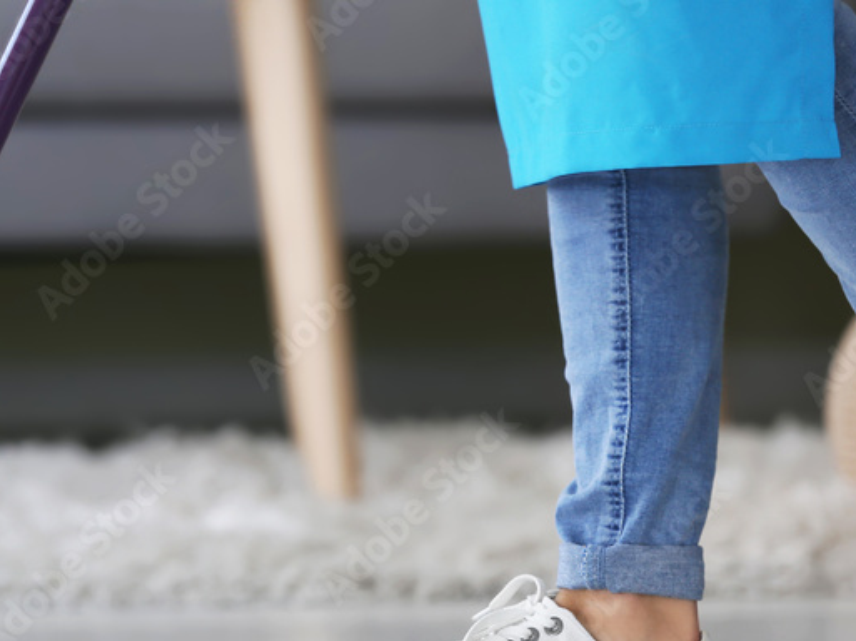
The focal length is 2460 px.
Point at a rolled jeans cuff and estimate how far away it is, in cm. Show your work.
Position in the image: (633, 570)
Edges: (558, 566), (704, 573)
Size in pixels = √((704 - 558)² + (573 - 566)²) = 146 px
Physical size ≈ 9.3 cm
Depth = focal length · physical size / size in pixels = 2460 · 9.3 / 146 = 156.7 cm
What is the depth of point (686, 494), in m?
1.550
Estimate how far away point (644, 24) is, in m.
1.432
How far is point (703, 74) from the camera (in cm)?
142.7
